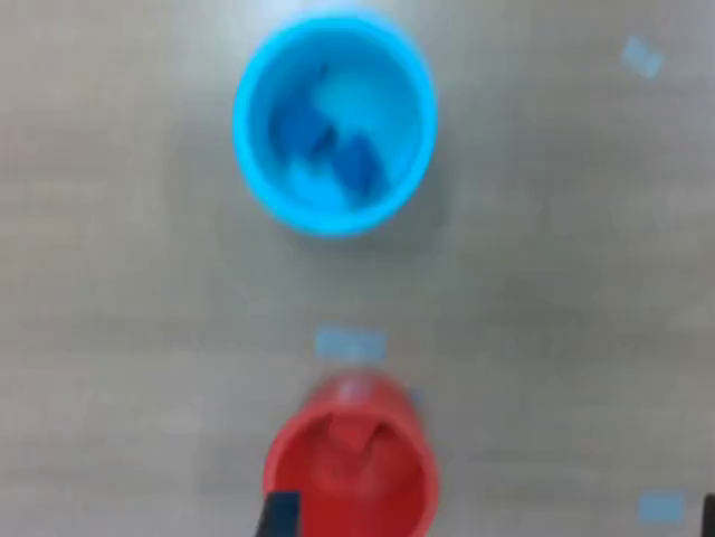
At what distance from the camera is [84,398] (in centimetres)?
44.9

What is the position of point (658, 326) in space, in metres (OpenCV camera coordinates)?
(0.181, 0.033, 0.413)

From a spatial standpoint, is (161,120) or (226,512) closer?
(161,120)

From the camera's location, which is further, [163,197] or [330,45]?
[163,197]

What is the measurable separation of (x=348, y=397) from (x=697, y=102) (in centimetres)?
25.5

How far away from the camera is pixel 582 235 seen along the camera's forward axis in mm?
406

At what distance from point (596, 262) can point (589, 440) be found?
113mm

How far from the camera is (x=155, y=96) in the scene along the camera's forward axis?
0.41 meters

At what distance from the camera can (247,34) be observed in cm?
39.8

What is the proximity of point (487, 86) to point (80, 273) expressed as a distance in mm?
274

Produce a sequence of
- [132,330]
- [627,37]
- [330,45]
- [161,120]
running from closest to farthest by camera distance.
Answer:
[330,45] < [627,37] < [161,120] < [132,330]

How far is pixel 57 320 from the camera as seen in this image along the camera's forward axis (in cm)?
44.0

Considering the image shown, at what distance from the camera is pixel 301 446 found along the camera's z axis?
0.42 meters

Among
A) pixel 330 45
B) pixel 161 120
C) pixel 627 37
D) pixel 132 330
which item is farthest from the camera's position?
pixel 132 330

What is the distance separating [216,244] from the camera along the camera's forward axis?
0.42 metres

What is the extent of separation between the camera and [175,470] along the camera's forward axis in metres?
0.45

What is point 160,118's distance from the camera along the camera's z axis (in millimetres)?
411

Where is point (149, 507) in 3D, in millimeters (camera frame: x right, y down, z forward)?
(-138, 158, 460)

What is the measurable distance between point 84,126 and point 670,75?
341 millimetres

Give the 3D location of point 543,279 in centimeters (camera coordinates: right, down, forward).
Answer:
(11.3, 0.5, 41.3)

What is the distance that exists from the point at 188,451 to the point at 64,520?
0.333 ft

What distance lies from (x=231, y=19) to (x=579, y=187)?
0.22 m

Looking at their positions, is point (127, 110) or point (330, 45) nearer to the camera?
point (330, 45)
